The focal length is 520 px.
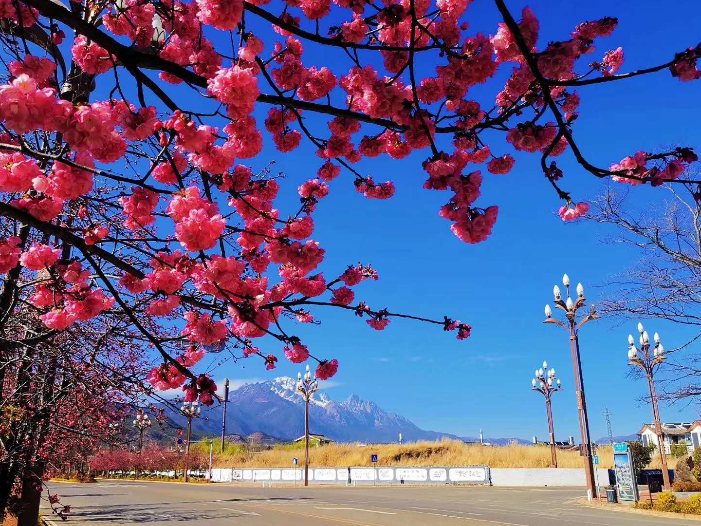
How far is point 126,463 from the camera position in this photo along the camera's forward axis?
186 feet

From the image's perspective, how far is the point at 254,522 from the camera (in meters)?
13.8

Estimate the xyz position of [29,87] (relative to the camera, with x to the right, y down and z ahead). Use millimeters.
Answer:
(-1453, -794, 2322)

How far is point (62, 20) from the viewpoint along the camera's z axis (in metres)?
2.71

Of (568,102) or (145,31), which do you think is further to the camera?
(568,102)

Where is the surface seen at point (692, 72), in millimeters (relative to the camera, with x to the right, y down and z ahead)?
(1926, -1070, 2919)

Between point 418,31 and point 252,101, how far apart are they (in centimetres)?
160

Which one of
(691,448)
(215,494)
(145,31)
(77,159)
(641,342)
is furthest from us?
(691,448)

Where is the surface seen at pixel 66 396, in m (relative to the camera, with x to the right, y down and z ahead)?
(-4.57, 2.15, 8.28)

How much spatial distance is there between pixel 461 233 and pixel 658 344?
886 inches

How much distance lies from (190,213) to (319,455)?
47429 mm

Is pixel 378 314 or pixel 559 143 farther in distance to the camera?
pixel 378 314

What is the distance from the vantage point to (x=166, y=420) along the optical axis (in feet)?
22.3

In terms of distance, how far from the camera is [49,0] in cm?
270

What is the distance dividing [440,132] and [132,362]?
22.8 feet

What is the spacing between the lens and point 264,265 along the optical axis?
451 centimetres

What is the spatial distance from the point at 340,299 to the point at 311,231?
1.00 meters

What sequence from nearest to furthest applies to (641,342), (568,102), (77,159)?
(77,159) → (568,102) → (641,342)

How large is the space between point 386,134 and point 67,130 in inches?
91.2

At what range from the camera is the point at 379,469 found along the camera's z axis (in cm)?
3618

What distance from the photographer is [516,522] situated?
12.6 meters

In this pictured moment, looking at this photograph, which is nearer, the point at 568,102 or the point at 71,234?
the point at 71,234

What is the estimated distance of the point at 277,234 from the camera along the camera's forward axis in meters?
4.47
